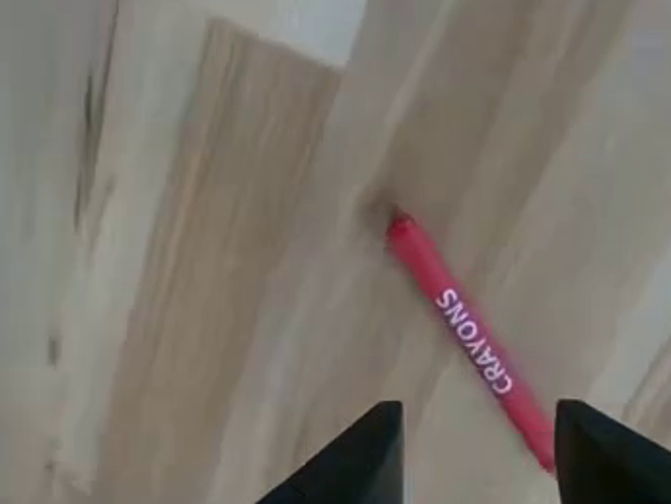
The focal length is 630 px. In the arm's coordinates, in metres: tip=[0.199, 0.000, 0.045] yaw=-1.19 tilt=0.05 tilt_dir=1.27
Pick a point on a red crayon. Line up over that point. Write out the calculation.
Red crayon: at (469, 341)
Going straight down, the gripper lands at: (476, 318)
Gap right in the image ≈ -0.002 m
Gap up in the image ≈ -0.007 m
Image right, in the arm's axes = (cos(yaw), sin(yaw)) = (cos(-1.19), sin(-1.19)) = (0.372, -0.928)
Image up, in the arm's axes = (-sin(yaw), cos(yaw)) = (0.928, 0.372)
Move = gap right × image right + gap up × image up = -0.002 × (0.372, -0.928) + (-0.007) × (0.928, 0.372) = (-0.007, -0.001) m
Goal = tip + move = (0.199, 0.000) + (-0.007, -0.001) = (0.192, -0.001) m
Length of the move = √((-0.007)² + (-0.001)²) = 0.007 m
Already lined up (within 0.02 m)? 0.007 < 0.02, so yes
